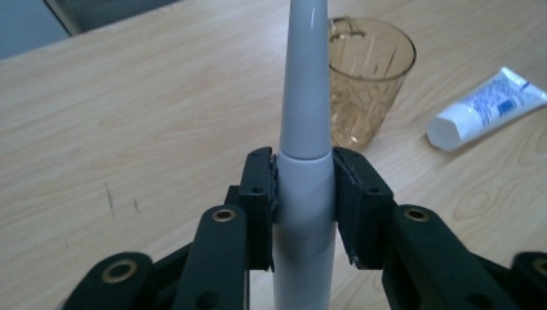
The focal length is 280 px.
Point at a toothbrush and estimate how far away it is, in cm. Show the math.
Pixel: (303, 169)
Opposite edges: (278, 154), (330, 154)
Apparent size = 330 - 278 = 52 px
Physical size: about 1.7 cm
Distance = focal length * physical size / apparent size = 280 * 1.7 / 52 = 9.2 cm
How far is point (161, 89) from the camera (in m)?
0.34
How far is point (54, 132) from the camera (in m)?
0.31
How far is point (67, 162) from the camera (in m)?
0.29
